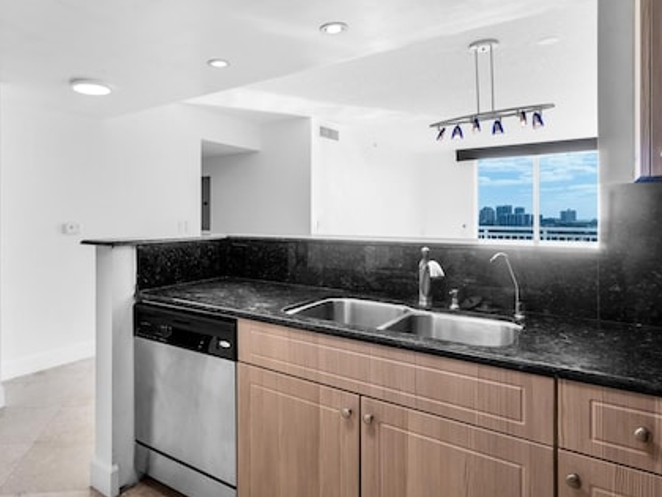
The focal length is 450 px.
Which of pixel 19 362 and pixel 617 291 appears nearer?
pixel 617 291

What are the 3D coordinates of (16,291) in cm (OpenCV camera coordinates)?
(-258, 35, 337)

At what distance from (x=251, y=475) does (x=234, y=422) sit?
21 cm

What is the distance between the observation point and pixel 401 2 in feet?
6.44

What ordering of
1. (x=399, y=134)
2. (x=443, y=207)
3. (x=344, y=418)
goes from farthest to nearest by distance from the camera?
(x=443, y=207)
(x=399, y=134)
(x=344, y=418)

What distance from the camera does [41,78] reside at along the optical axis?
2634mm

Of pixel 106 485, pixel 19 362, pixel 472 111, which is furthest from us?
pixel 472 111

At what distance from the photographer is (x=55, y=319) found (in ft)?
12.1

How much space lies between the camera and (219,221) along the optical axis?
6.05 m

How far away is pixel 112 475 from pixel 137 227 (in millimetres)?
2756

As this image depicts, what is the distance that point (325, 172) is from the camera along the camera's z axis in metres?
5.65

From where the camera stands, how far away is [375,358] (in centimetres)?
150

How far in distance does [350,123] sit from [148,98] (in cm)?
314

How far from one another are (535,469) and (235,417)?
1.05m

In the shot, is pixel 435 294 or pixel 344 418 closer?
pixel 344 418

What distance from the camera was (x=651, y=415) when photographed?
1186 mm

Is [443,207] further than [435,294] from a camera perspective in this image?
Yes

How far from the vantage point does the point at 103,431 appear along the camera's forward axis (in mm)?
2069

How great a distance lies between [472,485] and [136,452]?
1.57m

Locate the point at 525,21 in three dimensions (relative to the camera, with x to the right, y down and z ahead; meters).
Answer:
(1.20, -1.43, 2.94)

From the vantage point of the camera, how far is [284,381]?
5.52ft

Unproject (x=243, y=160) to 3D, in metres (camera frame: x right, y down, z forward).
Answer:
(-1.18, -1.18, 5.81)

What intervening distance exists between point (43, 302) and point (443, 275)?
3348mm
